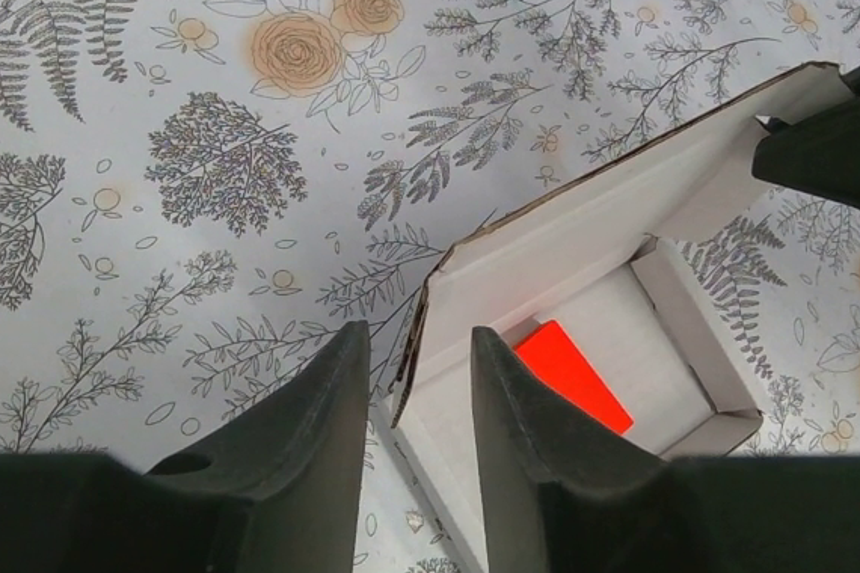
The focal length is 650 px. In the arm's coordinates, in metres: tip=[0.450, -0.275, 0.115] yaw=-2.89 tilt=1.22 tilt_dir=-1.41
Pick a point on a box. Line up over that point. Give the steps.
Box: pixel (663, 338)
Where the gripper would land: (365, 394)
Gap right in the picture ~ 0.127 m
Gap up in the picture ~ 0.027 m
Picture right, in the arm's axes = (cos(yaw), sin(yaw)) = (cos(-2.89), sin(-2.89)) = (-0.969, -0.249)
Picture up, in the arm's axes = (-sin(yaw), cos(yaw)) = (0.249, -0.969)
Move = gap right * picture right + gap up * picture up = 0.127 * (-0.969, -0.249) + 0.027 * (0.249, -0.969) = (-0.116, -0.058) m
New position = tip + move = (0.450, -0.275) + (-0.116, -0.058) = (0.334, -0.333) m
Length of the move = sqrt((-0.116)**2 + (-0.058)**2) = 0.130 m
Lined up to begin with (within 0.02 m)? 0.130 >= 0.02, so no
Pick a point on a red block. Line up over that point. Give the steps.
Red block: pixel (548, 350)
Where the gripper would land: (365, 394)
Gap right in the picture ~ 0.067 m
Gap up in the picture ~ 0.017 m
Picture right, in the arm's axes = (cos(yaw), sin(yaw)) = (cos(-2.89), sin(-2.89)) = (-0.969, -0.249)
Picture up, in the arm's axes = (-sin(yaw), cos(yaw)) = (0.249, -0.969)
Move = gap right * picture right + gap up * picture up = 0.067 * (-0.969, -0.249) + 0.017 * (0.249, -0.969) = (-0.061, -0.033) m
New position = tip + move = (0.450, -0.275) + (-0.061, -0.033) = (0.389, -0.308) m
Length of the move = sqrt((-0.061)**2 + (-0.033)**2) = 0.069 m
Lined up to begin with (within 0.02 m)? 0.069 >= 0.02, so no
